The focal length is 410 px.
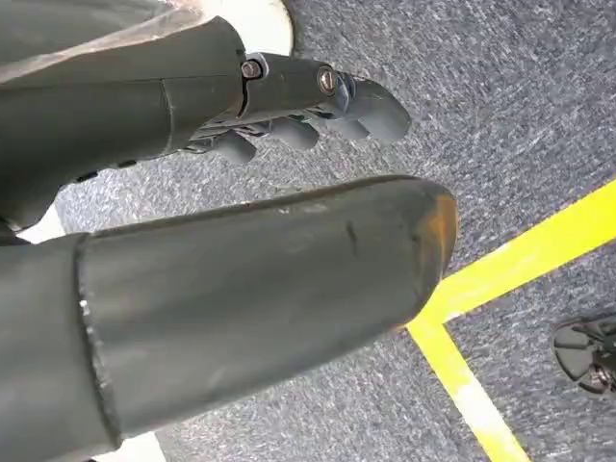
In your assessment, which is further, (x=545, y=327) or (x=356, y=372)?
(x=356, y=372)

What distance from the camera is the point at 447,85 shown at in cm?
53.1

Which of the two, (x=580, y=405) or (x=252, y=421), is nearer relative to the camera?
(x=580, y=405)

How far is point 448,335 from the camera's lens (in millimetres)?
592

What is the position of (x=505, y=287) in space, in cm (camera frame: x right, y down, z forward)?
(25.5, 7.3, 53.1)

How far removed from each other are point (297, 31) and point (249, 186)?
0.281 meters

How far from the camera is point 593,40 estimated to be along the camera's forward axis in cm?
43.4

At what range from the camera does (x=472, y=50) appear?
0.506 metres

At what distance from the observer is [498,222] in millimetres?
525

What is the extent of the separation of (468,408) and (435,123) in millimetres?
406

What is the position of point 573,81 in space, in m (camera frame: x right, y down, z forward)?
(0.290, -0.164, 0.451)

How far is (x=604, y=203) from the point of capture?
45.2 cm

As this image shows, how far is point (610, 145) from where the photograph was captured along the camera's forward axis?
0.441 metres

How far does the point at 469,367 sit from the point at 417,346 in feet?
0.261

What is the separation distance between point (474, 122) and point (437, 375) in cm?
36.5

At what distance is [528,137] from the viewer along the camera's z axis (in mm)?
486

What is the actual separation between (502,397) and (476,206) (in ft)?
0.858

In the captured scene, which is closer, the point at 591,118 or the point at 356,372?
the point at 591,118

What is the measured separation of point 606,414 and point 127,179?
1.040m

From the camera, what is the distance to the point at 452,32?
20.28 inches

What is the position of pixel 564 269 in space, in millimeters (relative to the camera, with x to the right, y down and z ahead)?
(303, 45, 486)
